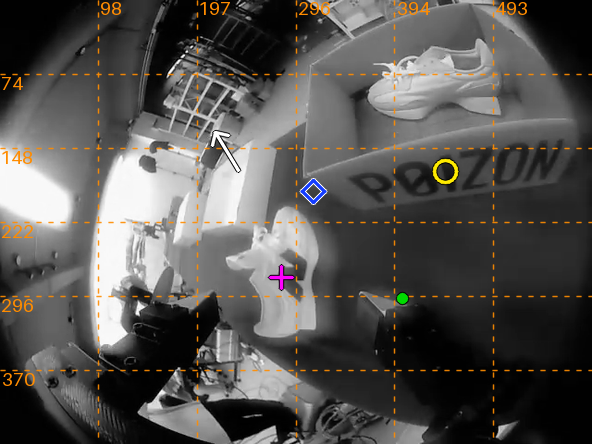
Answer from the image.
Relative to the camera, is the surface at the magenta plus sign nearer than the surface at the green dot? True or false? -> False.
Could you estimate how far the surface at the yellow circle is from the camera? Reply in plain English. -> Estimated at 0.164 m.
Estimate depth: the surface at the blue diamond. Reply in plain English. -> That's 0.465 m.
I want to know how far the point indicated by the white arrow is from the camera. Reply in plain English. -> 3.295 m.
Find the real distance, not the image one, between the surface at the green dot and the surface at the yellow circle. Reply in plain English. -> That's roughly 0.199 m.
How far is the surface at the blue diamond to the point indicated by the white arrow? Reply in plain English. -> Looks like 3.614 m.
